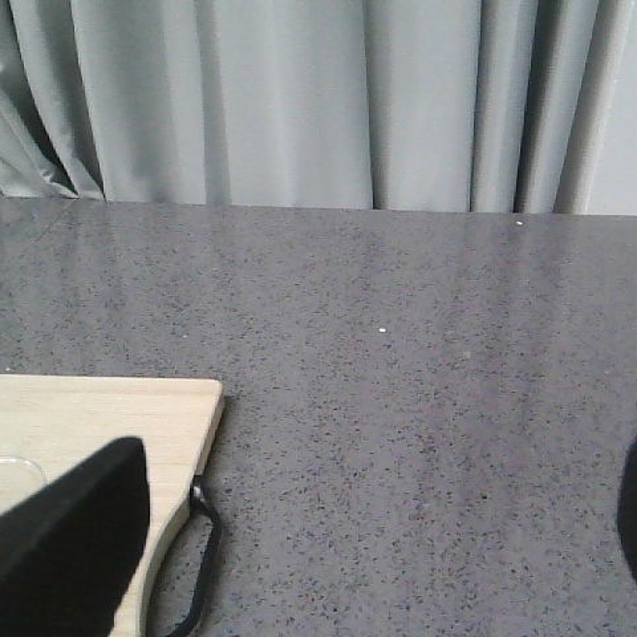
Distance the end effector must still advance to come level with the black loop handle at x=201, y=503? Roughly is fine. Counting only the direction the gripper points, the black loop handle at x=201, y=503 is ahead of the jaw tips by 19 centimeters.
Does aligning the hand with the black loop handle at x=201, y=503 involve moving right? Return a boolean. False
